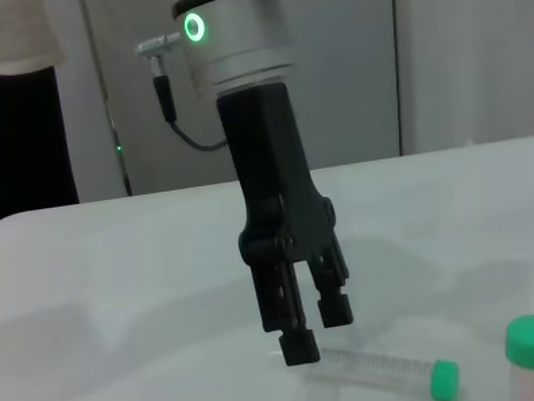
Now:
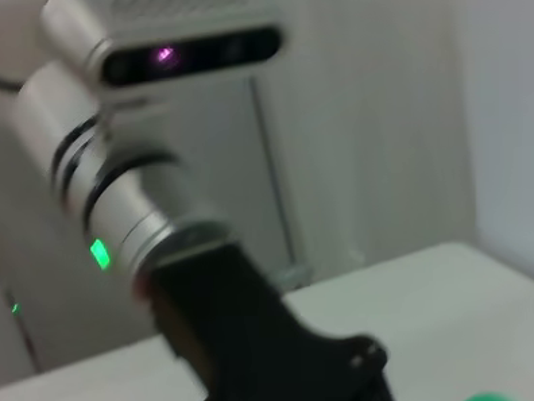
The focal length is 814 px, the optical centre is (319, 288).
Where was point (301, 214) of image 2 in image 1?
[410, 100]
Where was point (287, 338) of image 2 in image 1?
moved
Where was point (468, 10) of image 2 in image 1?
out of view
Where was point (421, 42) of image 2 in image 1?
out of view
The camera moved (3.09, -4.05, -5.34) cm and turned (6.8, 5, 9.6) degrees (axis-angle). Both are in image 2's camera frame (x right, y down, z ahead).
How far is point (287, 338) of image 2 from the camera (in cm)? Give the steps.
In image 1: it moved, so can't triangulate
Estimated depth ≈ 31.0 cm
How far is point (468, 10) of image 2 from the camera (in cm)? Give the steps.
In image 1: out of view, so can't triangulate
Estimated depth ≈ 77.5 cm
